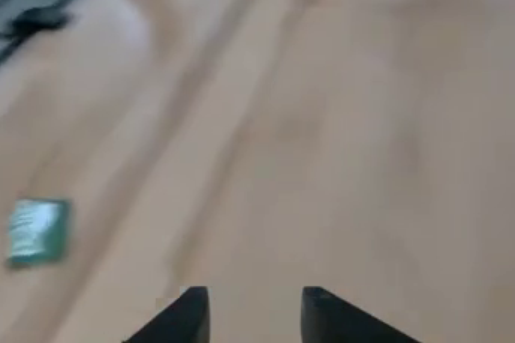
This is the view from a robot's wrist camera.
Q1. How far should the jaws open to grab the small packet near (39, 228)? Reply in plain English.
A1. The physical width of the small packet near (39, 228) comes out to 32 millimeters.

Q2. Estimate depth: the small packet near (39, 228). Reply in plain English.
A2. Seen from the camera, the small packet near (39, 228) lies at a depth of 275 millimeters.

